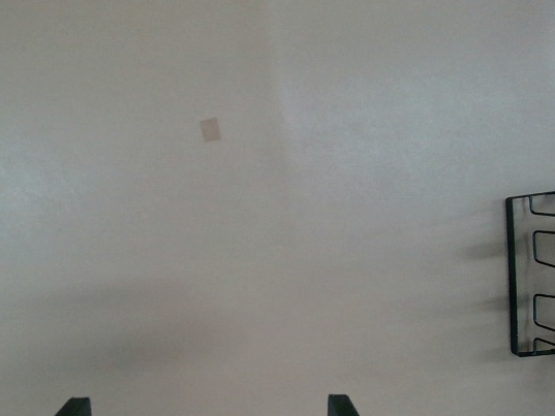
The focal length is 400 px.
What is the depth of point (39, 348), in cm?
58.6
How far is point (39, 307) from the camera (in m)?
0.58
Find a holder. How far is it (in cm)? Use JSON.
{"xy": [533, 279], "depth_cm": 55.5}
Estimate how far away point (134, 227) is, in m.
0.56
